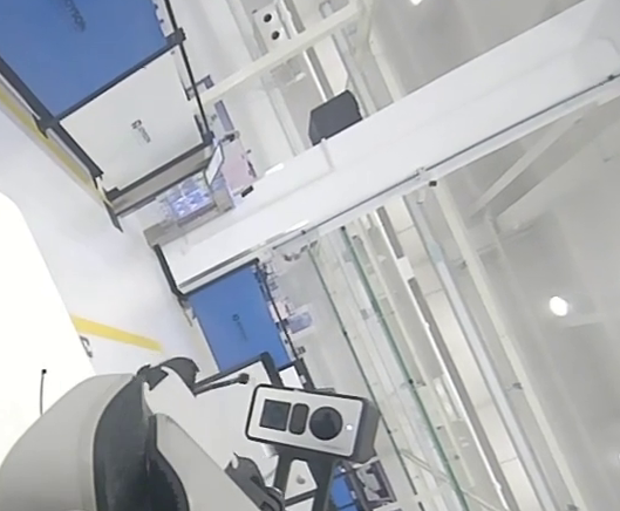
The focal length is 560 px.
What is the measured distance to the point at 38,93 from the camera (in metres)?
2.592

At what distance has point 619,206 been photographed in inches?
140.14

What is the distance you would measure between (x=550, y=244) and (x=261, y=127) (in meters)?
2.114

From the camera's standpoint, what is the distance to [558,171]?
3.863 meters

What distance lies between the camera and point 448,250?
474.7cm

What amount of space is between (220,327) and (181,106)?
1.607 meters

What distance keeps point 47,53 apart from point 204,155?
142.2cm

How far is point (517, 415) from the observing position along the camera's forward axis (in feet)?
15.317

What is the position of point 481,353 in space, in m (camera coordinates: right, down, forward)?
(1.265, 0.759, 4.669)

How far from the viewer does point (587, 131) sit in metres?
3.607

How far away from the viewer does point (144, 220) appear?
3.994m

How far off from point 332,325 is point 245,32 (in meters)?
2.327

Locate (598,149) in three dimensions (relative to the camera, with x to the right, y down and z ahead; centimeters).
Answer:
(142.2, -49.6, 357.1)

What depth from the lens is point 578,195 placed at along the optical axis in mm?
3780

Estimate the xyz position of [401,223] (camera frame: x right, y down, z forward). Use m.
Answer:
(0.690, -0.224, 5.022)

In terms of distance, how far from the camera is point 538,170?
158.21 inches
